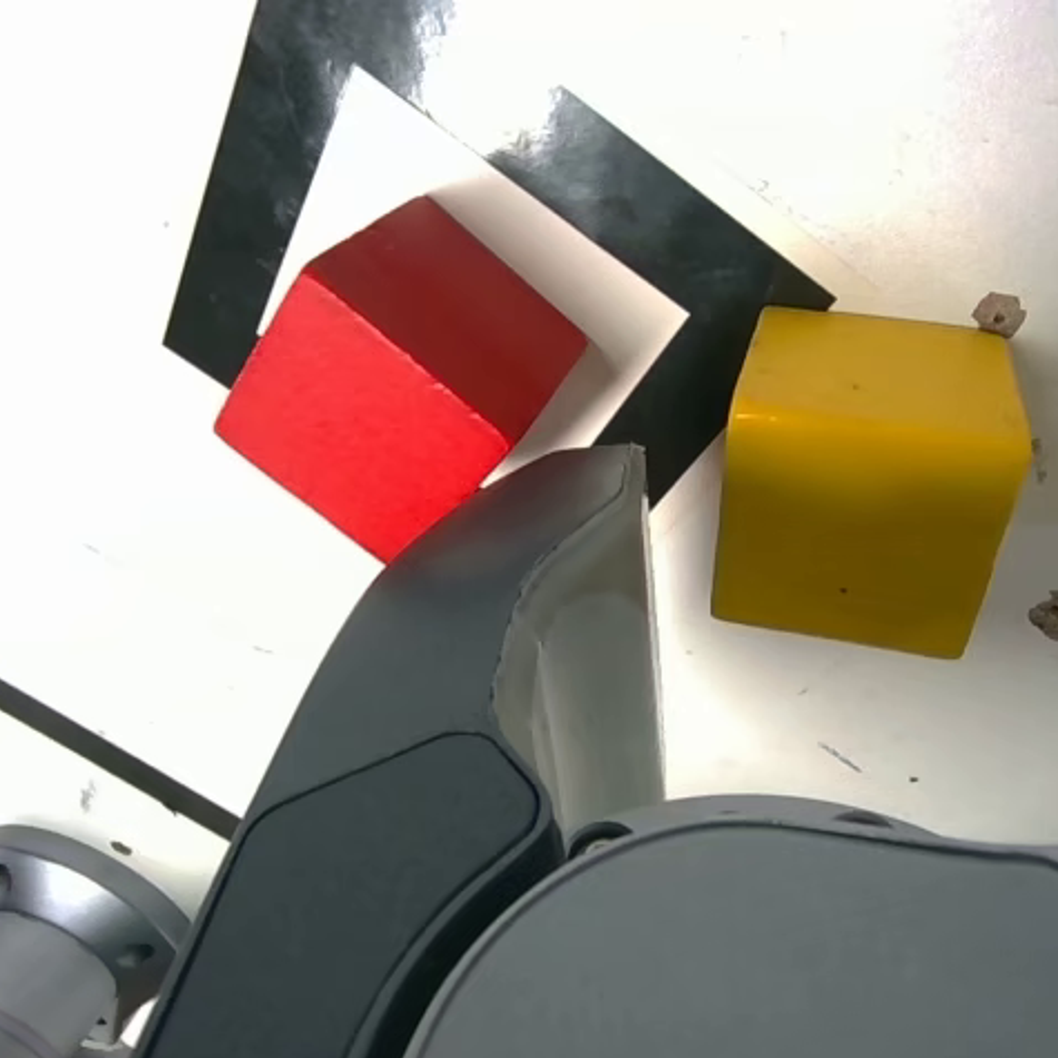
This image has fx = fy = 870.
<question>Which vertical line of a 3x3 composition grid lies farther from the yellow cube at pixel (878, 433): left or right?</question>
<answer>left</answer>
<question>If the yellow cube at pixel (878, 433) should be pushed toward the red cube at pixel (408, 357), do the fingers go on its left or right side in the camera image?</question>
<answer>right</answer>
